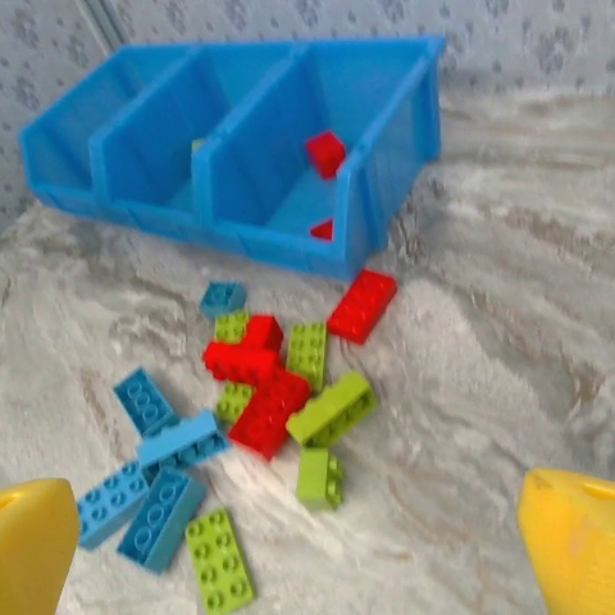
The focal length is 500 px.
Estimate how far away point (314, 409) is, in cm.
35.1
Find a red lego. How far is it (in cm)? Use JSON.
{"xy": [359, 310], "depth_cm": 41.0}
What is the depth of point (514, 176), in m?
0.48
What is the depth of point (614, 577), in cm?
6.8
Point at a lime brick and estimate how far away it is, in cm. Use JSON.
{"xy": [222, 573], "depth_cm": 32.2}
